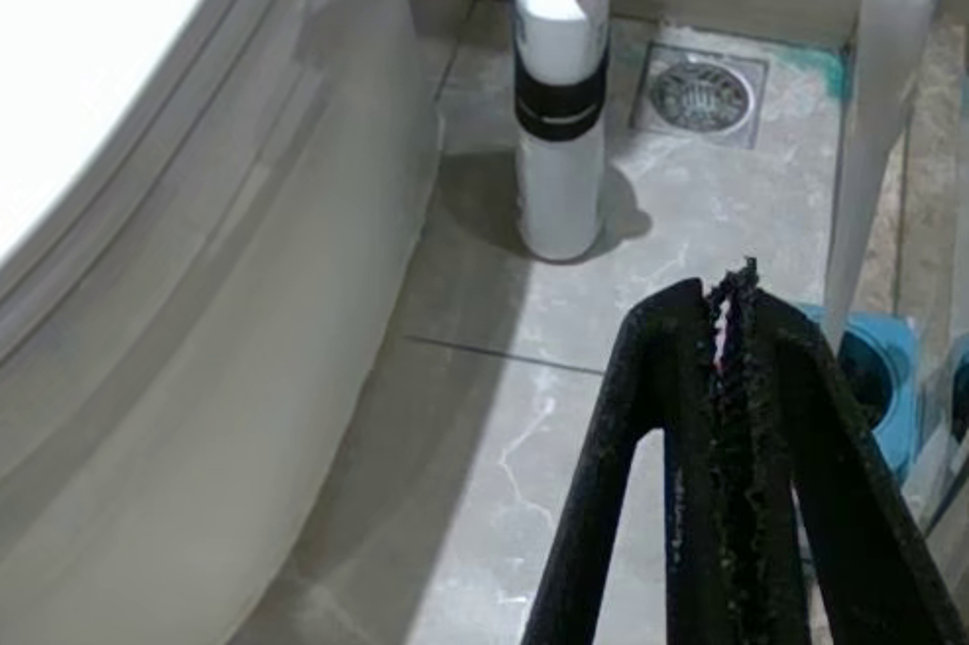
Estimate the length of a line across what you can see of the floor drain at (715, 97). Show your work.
True span ≈ 8.3 cm
Opposite edges: (649, 97), (753, 97)
Span in pixels = 753 - 649 = 104 px
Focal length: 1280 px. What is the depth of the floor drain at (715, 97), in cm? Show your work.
Depth = focal length * true span / span in pixels = 1280 * 8.3 / 104 = 102.2 cm
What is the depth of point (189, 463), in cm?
64.3
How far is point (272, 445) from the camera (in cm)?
73.0
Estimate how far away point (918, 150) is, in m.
0.879
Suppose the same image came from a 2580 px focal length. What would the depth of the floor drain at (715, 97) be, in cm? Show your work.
Depth = focal length * true span / span in pixels = 2580 * 8.3 / 104 = 205.9 cm
